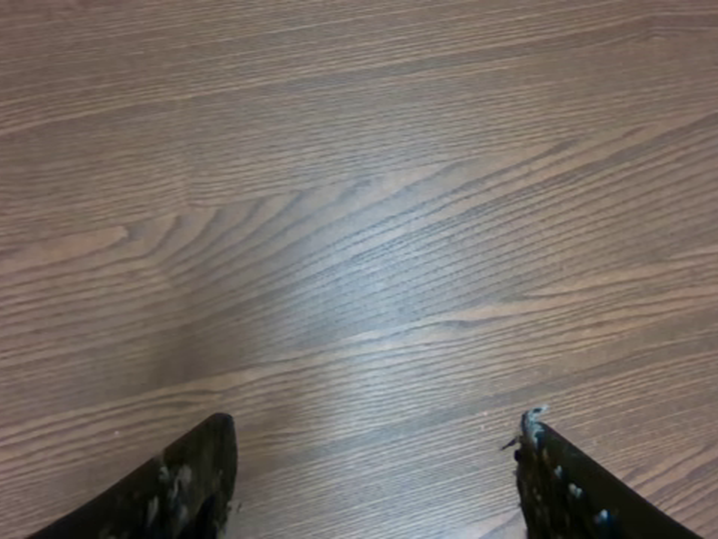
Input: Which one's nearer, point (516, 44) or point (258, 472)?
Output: point (258, 472)
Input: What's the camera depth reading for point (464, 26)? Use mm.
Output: 418
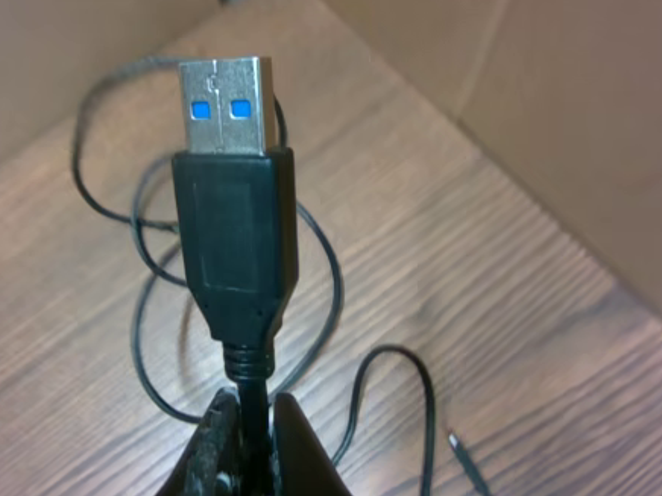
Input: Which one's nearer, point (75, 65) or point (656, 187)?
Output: point (656, 187)
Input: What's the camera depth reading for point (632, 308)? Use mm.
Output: 353
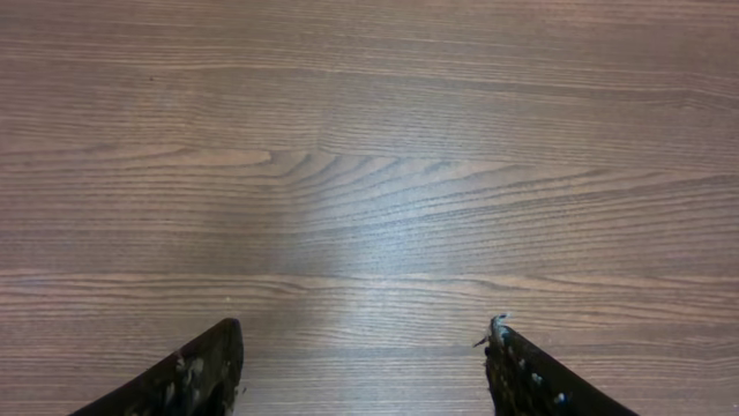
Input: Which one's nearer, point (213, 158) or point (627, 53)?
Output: point (213, 158)
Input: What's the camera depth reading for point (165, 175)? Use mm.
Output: 362
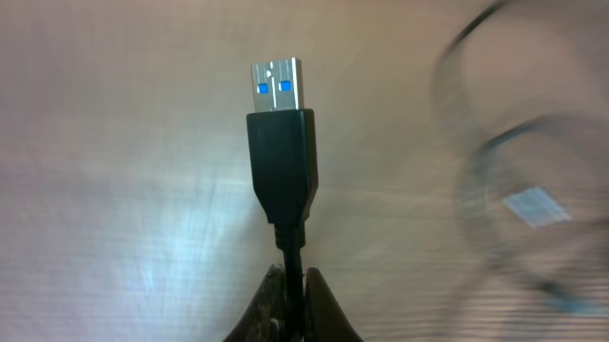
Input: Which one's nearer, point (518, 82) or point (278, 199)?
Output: point (278, 199)
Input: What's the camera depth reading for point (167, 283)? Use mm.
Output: 163
